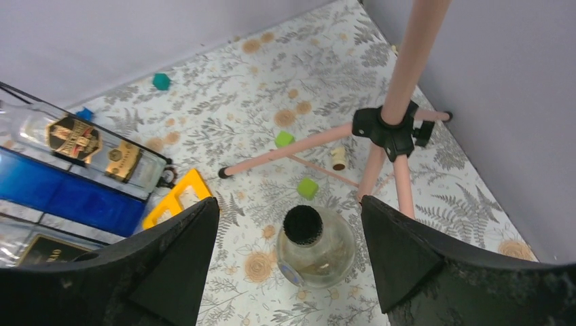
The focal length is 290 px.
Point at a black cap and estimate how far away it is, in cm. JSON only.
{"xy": [303, 220], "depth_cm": 21.3}
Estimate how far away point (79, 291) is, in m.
0.053
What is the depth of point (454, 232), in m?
0.426
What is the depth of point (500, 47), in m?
0.358
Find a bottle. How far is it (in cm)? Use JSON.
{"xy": [47, 129], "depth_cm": 41.2}
